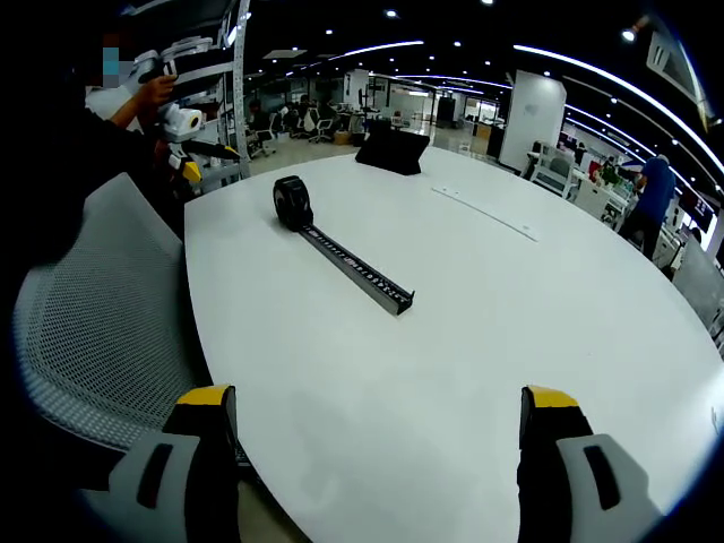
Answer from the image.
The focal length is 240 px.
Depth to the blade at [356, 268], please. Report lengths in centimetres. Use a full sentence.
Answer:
The blade at [356, 268] appears at a camera distance of 31.0 cm.
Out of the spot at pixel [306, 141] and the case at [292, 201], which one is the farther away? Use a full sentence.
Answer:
Out of the spot at pixel [306, 141] and the case at [292, 201], the one further from the camera is the spot at pixel [306, 141].
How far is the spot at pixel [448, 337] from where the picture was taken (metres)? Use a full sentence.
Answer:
The camera is separated from the spot at pixel [448, 337] by 0.247 m.
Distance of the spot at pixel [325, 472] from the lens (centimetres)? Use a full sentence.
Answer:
The camera is separated from the spot at pixel [325, 472] by 14.0 cm.
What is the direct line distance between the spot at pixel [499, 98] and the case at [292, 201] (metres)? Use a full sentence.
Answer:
Taking depth into account, the spot at pixel [499, 98] and the case at [292, 201] are 6.589 m apart.
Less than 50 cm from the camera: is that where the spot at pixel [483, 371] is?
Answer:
Yes.
